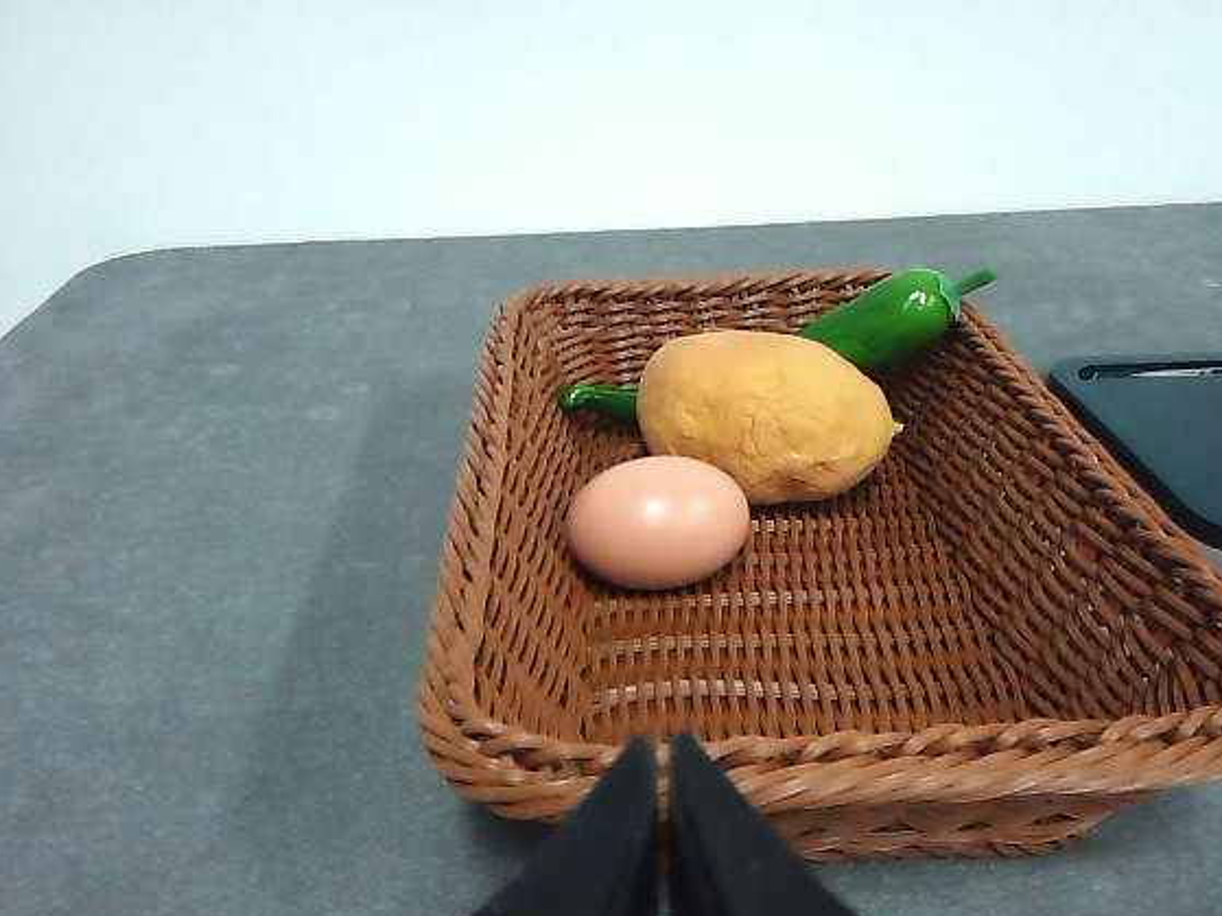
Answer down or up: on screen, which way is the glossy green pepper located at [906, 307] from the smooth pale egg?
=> up
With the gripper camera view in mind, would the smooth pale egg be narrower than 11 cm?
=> Yes.
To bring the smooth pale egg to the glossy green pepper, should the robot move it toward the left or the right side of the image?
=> right
